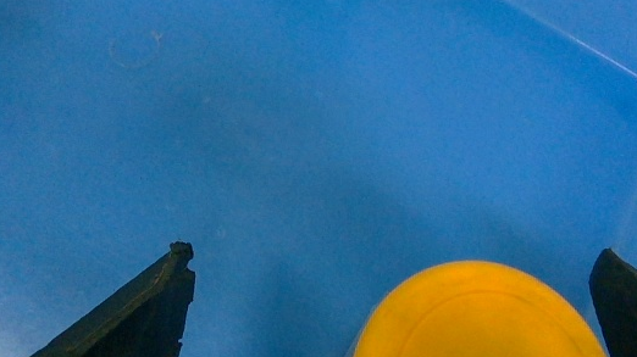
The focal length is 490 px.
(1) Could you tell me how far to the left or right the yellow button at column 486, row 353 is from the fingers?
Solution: Right: 1.1 centimeters.
